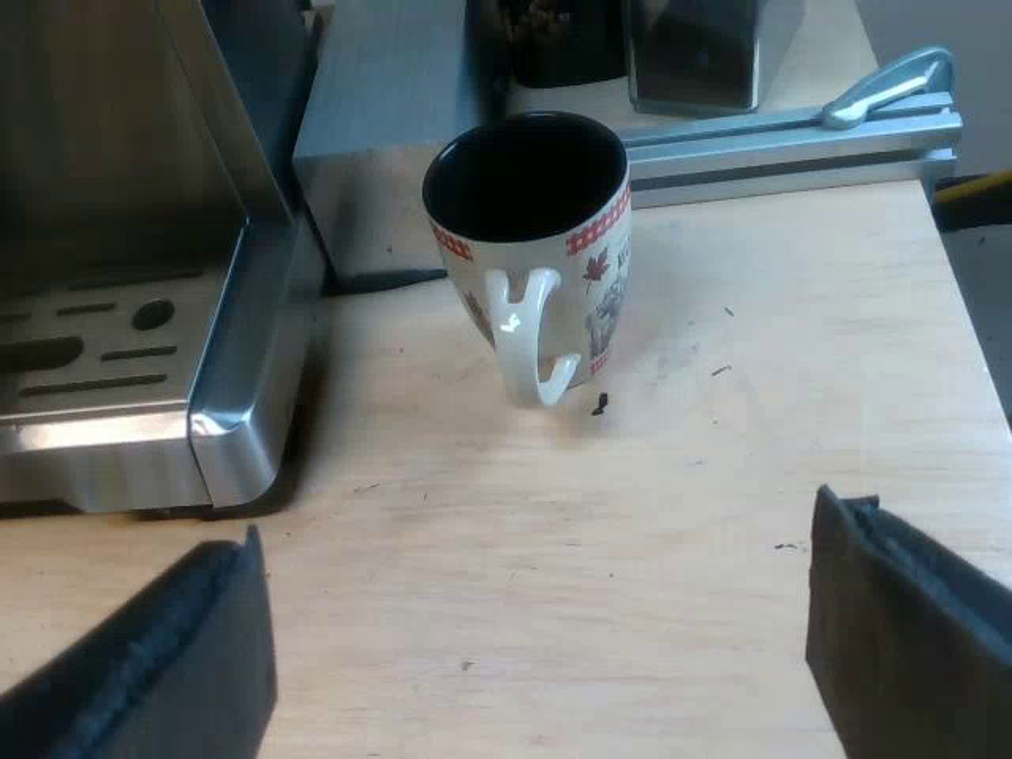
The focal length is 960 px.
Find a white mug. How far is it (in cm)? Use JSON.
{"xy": [533, 247], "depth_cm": 36.2}
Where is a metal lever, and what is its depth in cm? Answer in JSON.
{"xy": [886, 87], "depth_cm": 48.9}
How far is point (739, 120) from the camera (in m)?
0.51
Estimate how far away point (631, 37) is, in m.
0.57
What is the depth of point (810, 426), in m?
0.41
